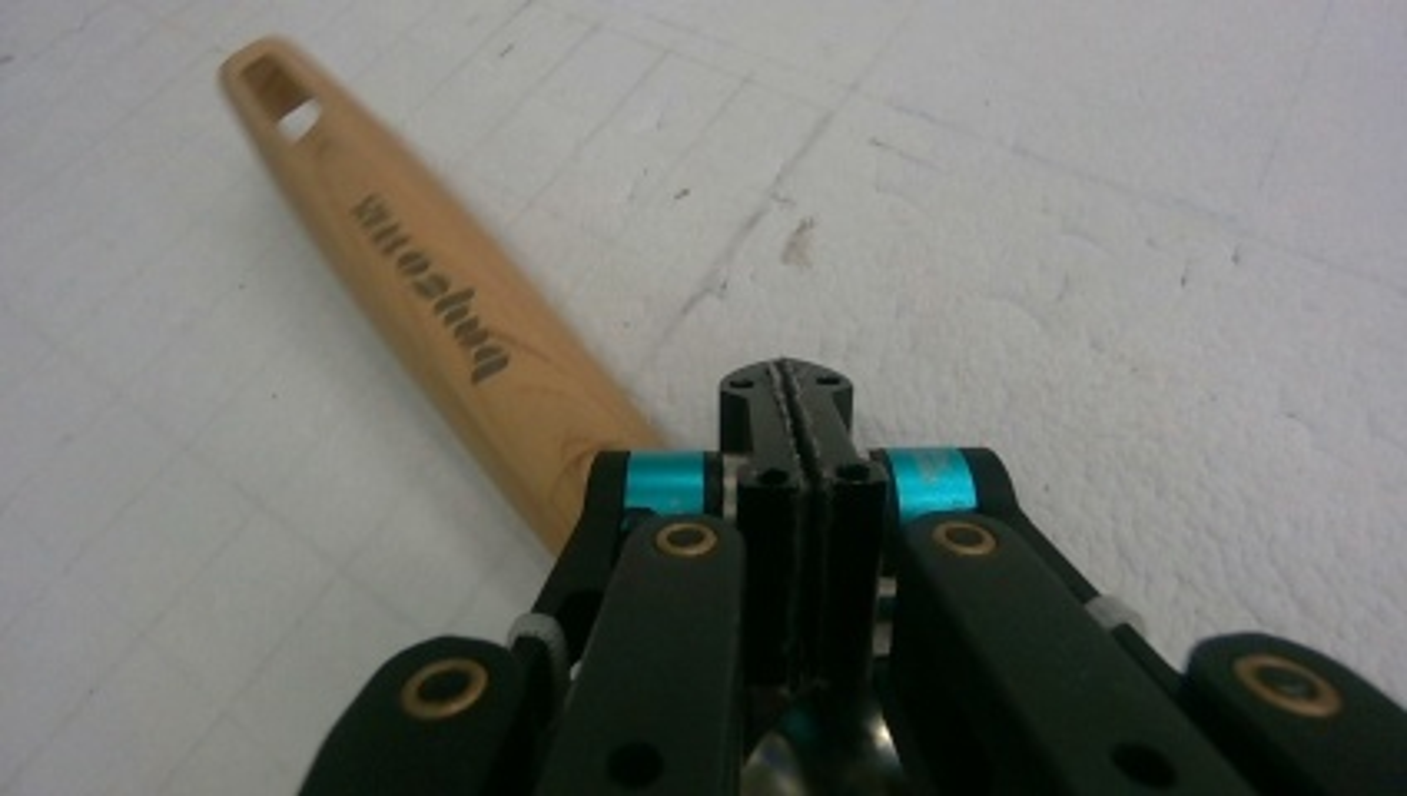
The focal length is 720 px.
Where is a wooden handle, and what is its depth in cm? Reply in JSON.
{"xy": [535, 406], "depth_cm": 9.6}
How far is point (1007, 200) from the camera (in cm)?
13.2
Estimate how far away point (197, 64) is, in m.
0.17
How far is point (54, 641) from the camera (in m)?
0.11
